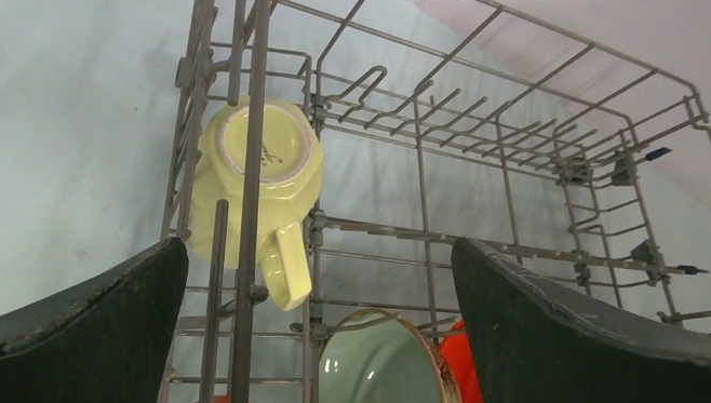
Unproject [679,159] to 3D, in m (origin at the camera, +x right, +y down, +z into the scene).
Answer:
(0.481, -0.063, 0.723)

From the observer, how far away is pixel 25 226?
30.1 centimetres

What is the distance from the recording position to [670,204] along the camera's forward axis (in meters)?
0.700

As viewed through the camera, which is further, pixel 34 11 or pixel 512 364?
pixel 34 11

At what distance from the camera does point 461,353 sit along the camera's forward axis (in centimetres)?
35.8

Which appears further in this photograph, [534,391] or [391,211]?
[391,211]

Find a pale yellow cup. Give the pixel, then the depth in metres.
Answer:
(289,200), 0.228 metres

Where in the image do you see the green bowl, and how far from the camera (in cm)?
(385, 386), 31.0 cm

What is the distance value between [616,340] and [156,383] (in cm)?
10.7

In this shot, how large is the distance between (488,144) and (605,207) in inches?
7.53

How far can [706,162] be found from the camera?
71.6 centimetres

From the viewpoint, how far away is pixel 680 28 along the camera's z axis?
1.851 ft

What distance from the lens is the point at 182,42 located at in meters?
0.413

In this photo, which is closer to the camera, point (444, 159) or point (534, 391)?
point (534, 391)

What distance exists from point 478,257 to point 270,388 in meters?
0.260

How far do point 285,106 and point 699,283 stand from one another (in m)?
0.668

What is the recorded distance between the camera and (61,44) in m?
0.358

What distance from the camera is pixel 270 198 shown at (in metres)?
0.223

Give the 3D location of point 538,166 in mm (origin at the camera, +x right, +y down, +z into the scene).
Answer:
(218, -42, 573)
